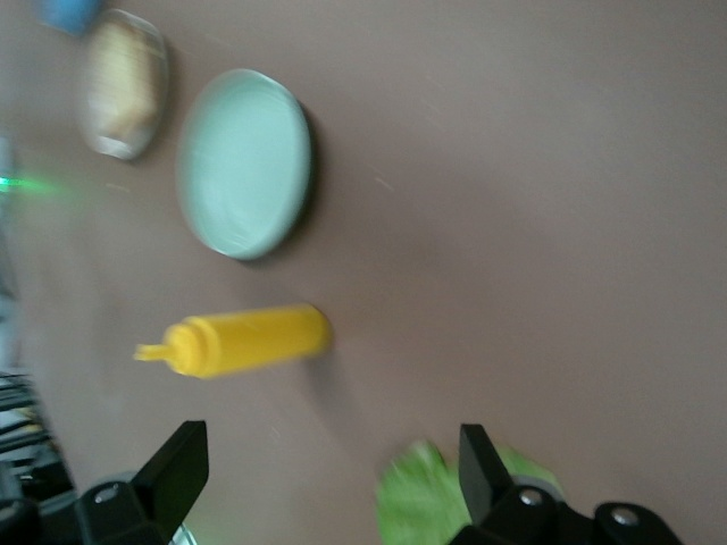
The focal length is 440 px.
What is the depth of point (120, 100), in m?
0.612
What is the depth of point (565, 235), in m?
0.314
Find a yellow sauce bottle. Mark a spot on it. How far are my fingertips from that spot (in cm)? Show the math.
Where the fingertips would meet: at (337, 434), depth ≈ 16.4 cm
Yellow sauce bottle: at (206, 346), depth ≈ 33.4 cm
Forward = object depth − fingertip depth = 33.4 − 16.4 = 17.0 cm
Right of the fingertips ≈ -11.1 cm
Down from the fingertips ≈ -0.4 cm
Distance = √(forward² + right² + down²) = √(17.0² + (-11.1)² + (-0.4)²) = 20.3 cm
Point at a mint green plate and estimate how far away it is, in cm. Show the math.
Position in the image: (243, 165)
Edge pixels: (244, 70), (244, 259)
Apparent size = 259 − 70 = 189 px
Physical size ≈ 20.1 cm
Distance from the camera = focal length × physical size ÷ apparent size = 440 × 20.1 ÷ 189 = 46.8 cm
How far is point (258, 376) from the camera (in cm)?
50.0
